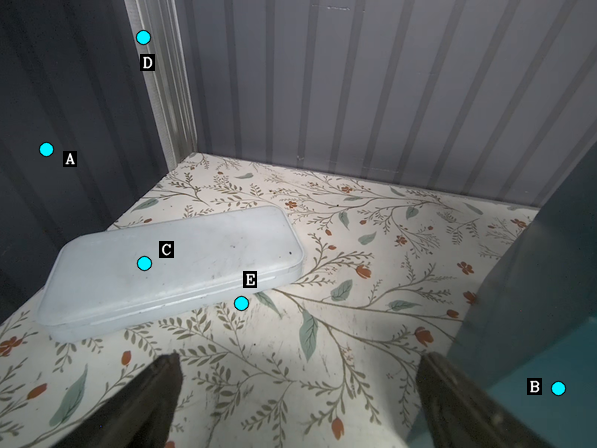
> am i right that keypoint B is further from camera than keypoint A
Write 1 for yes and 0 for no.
0
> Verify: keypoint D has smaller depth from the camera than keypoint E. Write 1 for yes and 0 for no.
0
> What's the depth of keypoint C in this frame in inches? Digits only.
8.2
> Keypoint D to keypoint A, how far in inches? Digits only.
7.8
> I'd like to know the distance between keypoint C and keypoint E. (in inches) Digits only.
3.4
